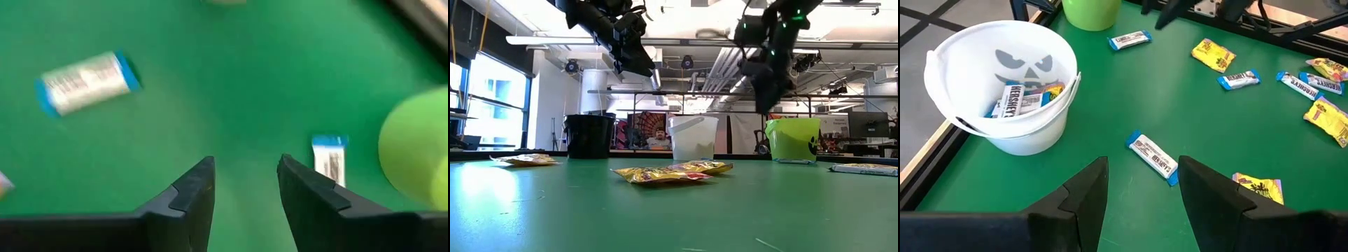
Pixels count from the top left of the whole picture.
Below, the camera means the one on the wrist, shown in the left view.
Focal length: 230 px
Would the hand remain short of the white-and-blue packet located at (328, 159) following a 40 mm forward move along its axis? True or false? True
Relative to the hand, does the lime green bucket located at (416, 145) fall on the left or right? Right
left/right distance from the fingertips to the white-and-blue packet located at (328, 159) Right: 85 mm
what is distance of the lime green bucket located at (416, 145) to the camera Approximately 186 mm
